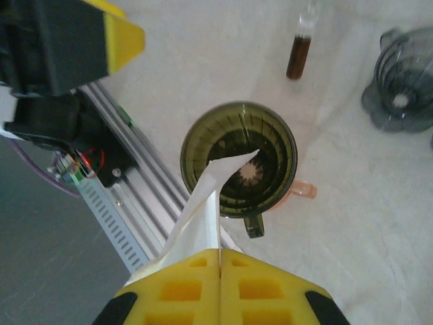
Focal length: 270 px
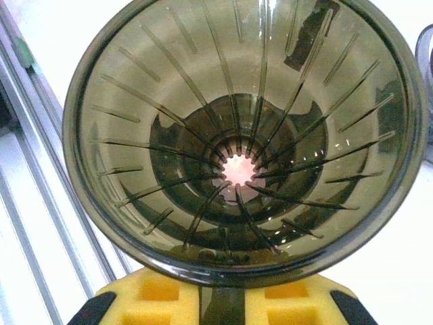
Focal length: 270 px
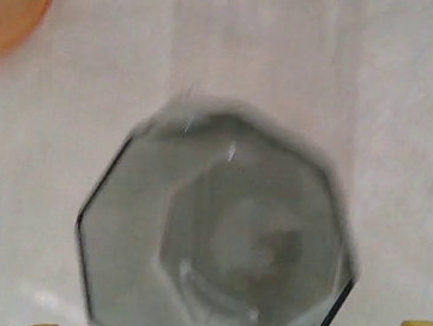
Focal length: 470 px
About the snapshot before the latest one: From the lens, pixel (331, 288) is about 0.064 meters away.
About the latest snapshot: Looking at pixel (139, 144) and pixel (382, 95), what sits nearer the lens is pixel (139, 144).
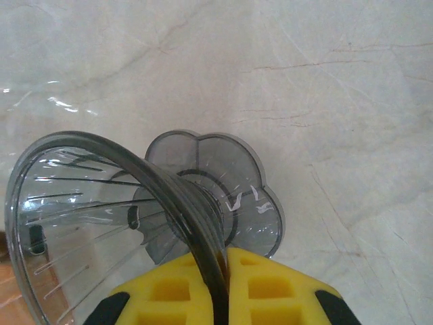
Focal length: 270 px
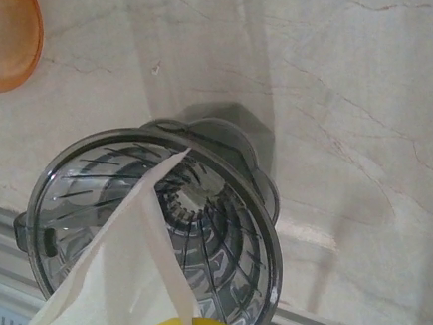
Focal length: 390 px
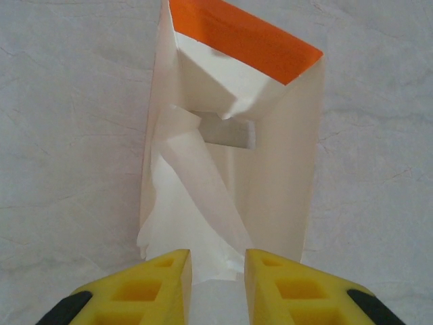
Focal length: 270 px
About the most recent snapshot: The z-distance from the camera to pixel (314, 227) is 0.223 meters.
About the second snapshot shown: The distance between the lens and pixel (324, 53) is 0.103 meters.
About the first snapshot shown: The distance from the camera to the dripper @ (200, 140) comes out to 0.260 meters.
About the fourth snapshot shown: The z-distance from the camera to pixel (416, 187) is 0.141 meters.
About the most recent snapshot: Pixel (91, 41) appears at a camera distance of 0.194 meters.
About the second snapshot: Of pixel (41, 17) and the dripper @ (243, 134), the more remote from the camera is pixel (41, 17).
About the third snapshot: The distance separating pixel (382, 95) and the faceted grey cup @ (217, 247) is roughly 0.135 meters.
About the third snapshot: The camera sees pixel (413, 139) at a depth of 0.220 meters.
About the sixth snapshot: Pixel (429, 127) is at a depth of 0.256 meters.
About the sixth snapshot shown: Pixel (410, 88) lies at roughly 0.254 meters from the camera.
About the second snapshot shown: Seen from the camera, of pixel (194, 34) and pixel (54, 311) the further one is pixel (54, 311).
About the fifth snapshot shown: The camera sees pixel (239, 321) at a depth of 0.155 meters.
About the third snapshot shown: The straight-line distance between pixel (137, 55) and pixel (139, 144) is 0.125 meters.
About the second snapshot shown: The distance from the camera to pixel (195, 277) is 0.062 meters.
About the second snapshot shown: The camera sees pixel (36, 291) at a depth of 0.212 meters.
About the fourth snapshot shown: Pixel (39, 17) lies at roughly 0.240 meters from the camera.
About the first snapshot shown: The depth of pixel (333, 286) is 0.345 meters.
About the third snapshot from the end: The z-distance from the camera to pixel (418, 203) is 0.141 meters.
